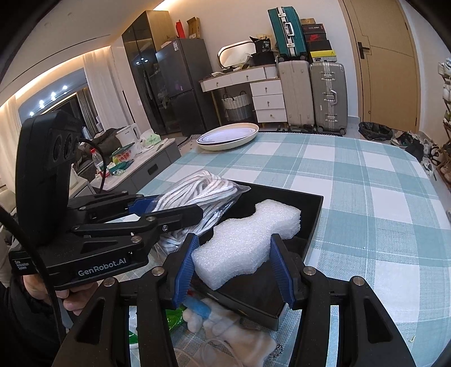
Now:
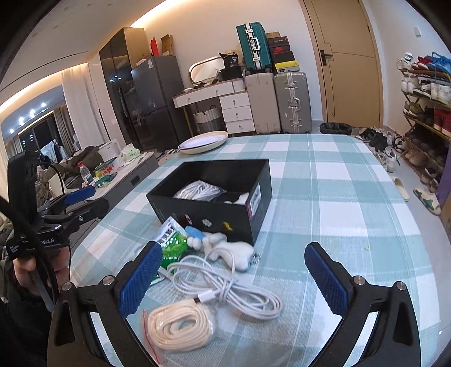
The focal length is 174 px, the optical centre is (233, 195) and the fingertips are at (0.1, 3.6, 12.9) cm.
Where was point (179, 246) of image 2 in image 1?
[174, 317]
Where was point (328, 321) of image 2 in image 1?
out of view
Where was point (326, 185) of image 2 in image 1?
[385, 231]
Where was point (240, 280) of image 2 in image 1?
out of view
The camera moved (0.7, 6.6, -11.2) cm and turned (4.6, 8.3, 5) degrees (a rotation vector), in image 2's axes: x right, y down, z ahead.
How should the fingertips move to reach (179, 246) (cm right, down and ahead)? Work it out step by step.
Match in image 1: (174, 317)
Lens distortion: too large to triangulate
Depth ≈ 22.3 cm
Right of the camera ≈ -7.4 cm
Down from the camera ≈ 7.0 cm
From the fingertips = (right, down, depth) − fingertips = (-7.4, 7.0, 22.3) − (0.1, 3.6, 12.9) = (-7.5, 3.4, 9.4) cm
If I closed now, would that point be between the fingertips? no
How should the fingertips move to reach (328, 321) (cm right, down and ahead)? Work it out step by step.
Match in image 1: out of view, so can't triangulate
Depth ≈ 12.2 cm
Right of the camera ≈ 9.7 cm
Down from the camera ≈ 13.0 cm
From the fingertips = (right, down, depth) − fingertips = (9.7, 13.0, 12.2) − (0.1, 3.6, 12.9) = (9.6, 9.4, -0.7) cm
If I closed now, would that point be between the fingertips? no
